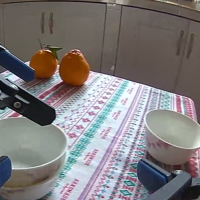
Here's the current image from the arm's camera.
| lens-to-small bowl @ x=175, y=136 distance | 33.3 centimeters. |
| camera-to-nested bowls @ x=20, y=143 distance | 24.4 centimeters. |
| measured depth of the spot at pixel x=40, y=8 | 111.9 centimeters. |
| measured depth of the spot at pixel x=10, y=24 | 121.9 centimeters. |
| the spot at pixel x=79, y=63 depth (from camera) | 48.4 centimeters. |
